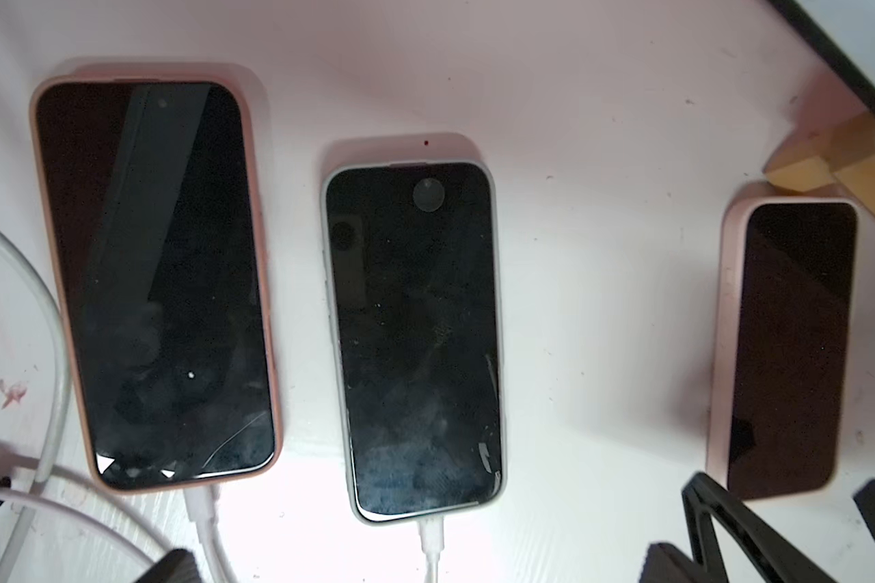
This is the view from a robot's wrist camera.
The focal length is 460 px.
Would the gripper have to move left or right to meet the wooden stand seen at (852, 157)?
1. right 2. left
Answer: 1
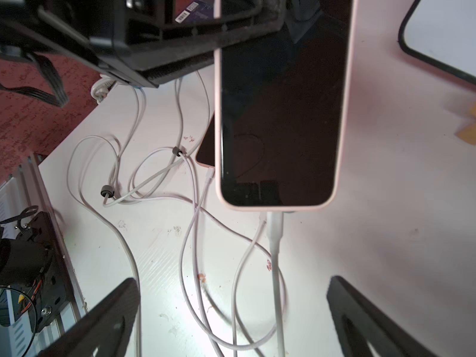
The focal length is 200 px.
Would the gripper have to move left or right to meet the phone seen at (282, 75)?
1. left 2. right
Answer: 2
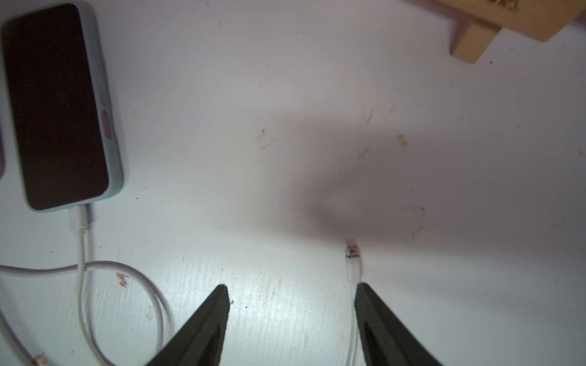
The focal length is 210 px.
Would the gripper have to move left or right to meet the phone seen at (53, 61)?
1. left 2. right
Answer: 1
